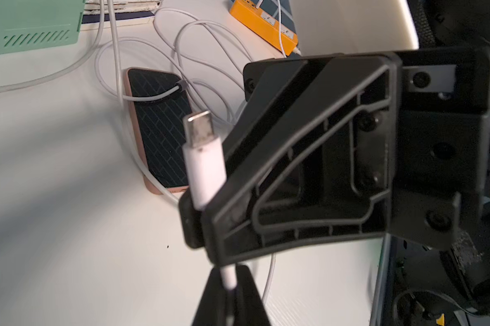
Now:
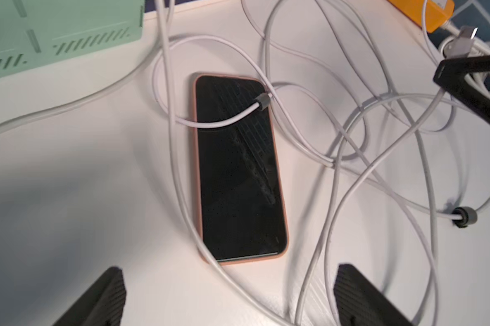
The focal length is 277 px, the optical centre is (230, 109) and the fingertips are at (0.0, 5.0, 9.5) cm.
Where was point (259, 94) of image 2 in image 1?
[178, 80]
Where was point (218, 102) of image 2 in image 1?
[147, 86]
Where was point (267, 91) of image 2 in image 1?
[183, 79]
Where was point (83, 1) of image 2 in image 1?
out of view
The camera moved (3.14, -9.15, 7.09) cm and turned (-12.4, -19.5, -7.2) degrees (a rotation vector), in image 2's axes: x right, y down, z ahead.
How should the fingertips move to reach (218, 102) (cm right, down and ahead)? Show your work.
Same point in image 1: (147, 86)
Lens distortion: small
Corrected for the turn = (147, 86) rotated by (12.4, 19.5, 7.2) degrees = (250, 21)
Parallax in y = 21 - 102 = -81 px
Pixels from centre = 21 - 109 = -88 px
Depth = (focal length × move down - pixels from centre × move ahead) / parallax = (277 × (-9.15) - (-88) × 7.09) / (-81) = (-2534.55 - (-623.92)) / (-81) = -1910.63 / (-81) = 23.6 cm
Right of the camera = (x - centre x) × depth / focal length = (218 - 230) × 23.6 / 277 = -1.0 cm
Down from the camera = (y - centre y) × depth / focal length = (102 - 109) × 23.6 / 277 = -0.6 cm
From the fingertips = (right, down, depth) - fingertips = (-1.0, -0.6, 23.6) - (0.0, 5.0, 9.5) = (-1.0, -5.6, 14.1) cm
Between the fingers? no
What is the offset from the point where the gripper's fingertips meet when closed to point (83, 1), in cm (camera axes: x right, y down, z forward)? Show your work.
Same point in image 1: out of view, so can't triangulate
Estimated depth ≈ 18.0 cm
Right of the camera ≈ -9.6 cm
Down from the camera ≈ -6.6 cm
From the fingertips = (right, down, depth) - fingertips = (-9.6, -6.6, 18.0) - (0.0, 5.0, 9.5) = (-9.6, -11.6, 8.5) cm
Between the fingers? no
